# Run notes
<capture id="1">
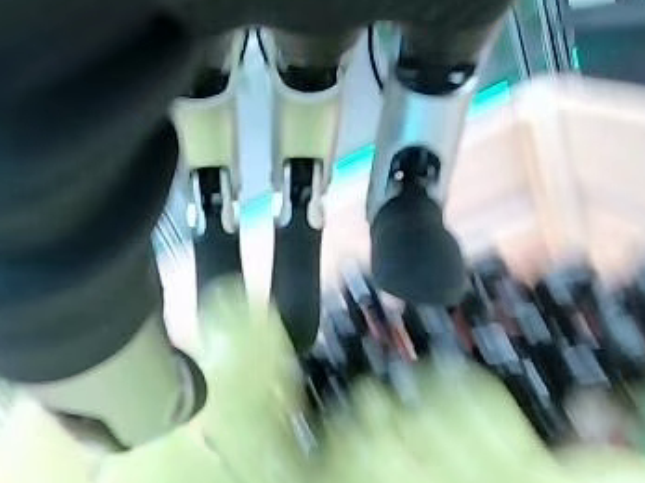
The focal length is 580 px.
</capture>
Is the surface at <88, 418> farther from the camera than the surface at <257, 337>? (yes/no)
no
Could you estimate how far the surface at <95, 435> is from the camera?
I'd estimate 9.5cm.
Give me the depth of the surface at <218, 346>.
Approximately 18.1cm.
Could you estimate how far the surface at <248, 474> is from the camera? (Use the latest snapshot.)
I'd estimate 16.8cm.
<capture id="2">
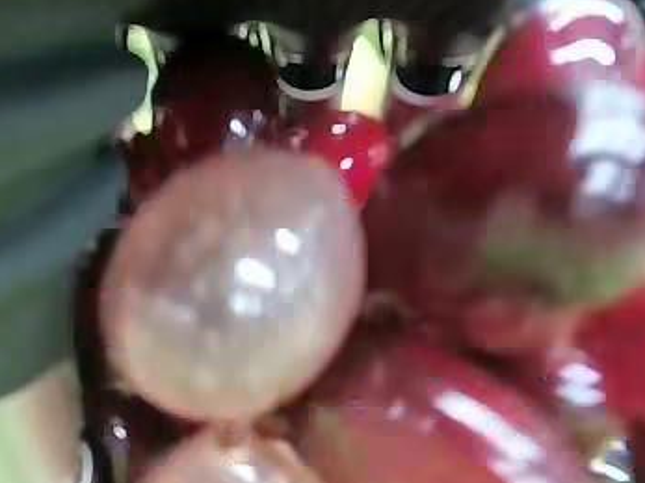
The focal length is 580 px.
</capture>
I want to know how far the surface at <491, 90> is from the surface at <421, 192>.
About 2.5cm, straight-line.
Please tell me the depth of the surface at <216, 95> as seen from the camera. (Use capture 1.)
15.3cm.
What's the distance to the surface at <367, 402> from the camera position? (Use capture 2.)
Estimated at 7.1cm.
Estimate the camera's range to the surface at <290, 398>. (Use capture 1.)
19.1cm from the camera.
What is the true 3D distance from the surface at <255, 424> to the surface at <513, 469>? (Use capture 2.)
Roughly 3.3cm.
